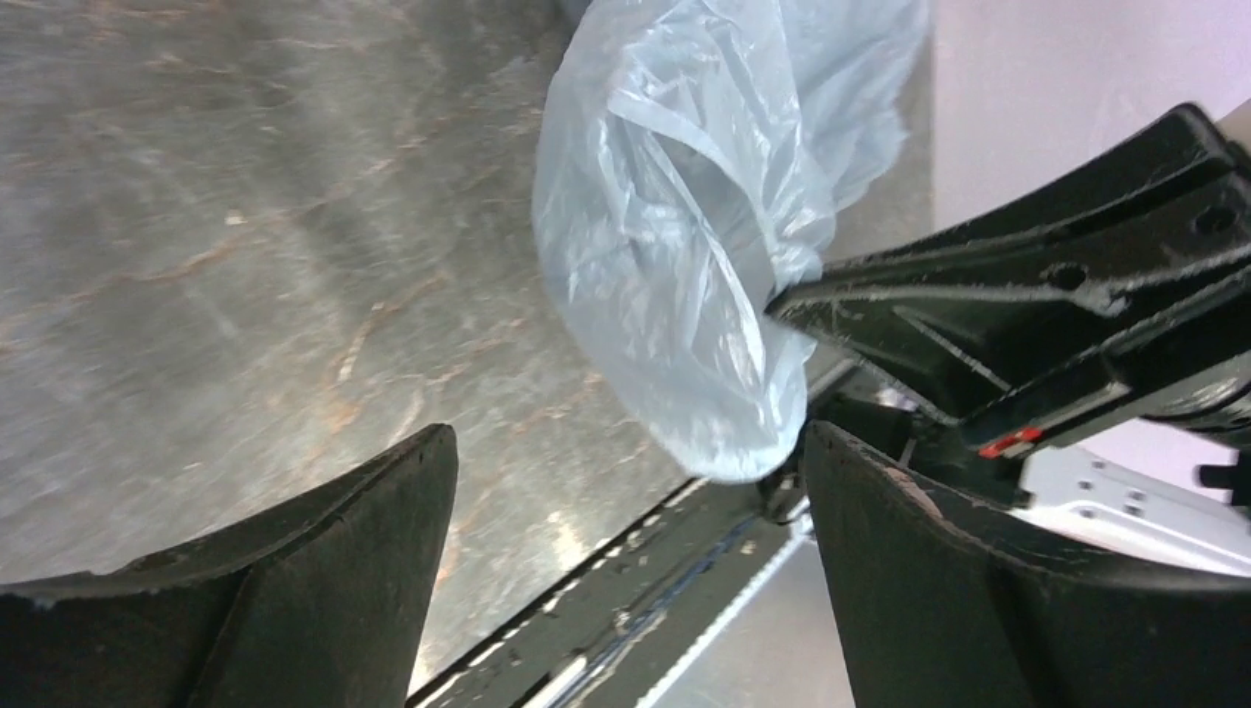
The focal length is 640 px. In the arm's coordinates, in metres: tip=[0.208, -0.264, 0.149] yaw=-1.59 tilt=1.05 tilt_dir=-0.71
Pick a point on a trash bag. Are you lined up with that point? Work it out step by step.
Trash bag: pixel (723, 132)
Where the gripper would land, going straight down: (358, 369)
Offset right in the picture ≈ 0.042 m
Offset up in the picture ≈ 0.075 m
Picture right, in the arm's axes = (cos(yaw), sin(yaw)) = (cos(-1.59), sin(-1.59)) = (-0.019, -1.000)
Picture up, in the arm's axes = (-sin(yaw), cos(yaw)) = (1.000, -0.019)
Move = offset right × picture right + offset up × picture up = 0.042 × (-0.019, -1.000) + 0.075 × (1.000, -0.019) = (0.074, -0.043) m
Goal = tip + move = (0.208, -0.264) + (0.074, -0.043) = (0.282, -0.307) m
Distance to move = √(0.074² + (-0.043)²) = 0.086 m
Lined up (within 0.02 m)? 0.086 ≥ 0.02, so no
